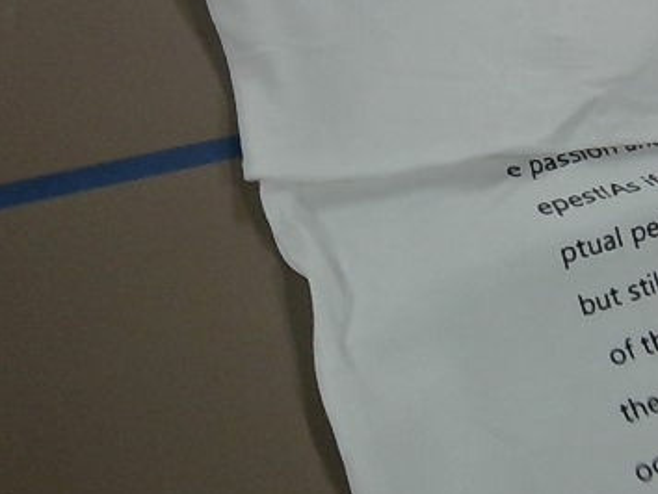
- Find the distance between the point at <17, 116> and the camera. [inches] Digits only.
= 13.3
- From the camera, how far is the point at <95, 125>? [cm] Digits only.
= 34.1
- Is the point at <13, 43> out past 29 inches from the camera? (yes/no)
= No
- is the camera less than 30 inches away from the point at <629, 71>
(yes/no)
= Yes
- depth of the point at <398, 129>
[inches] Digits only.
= 13.9
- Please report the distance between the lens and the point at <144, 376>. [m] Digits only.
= 0.305
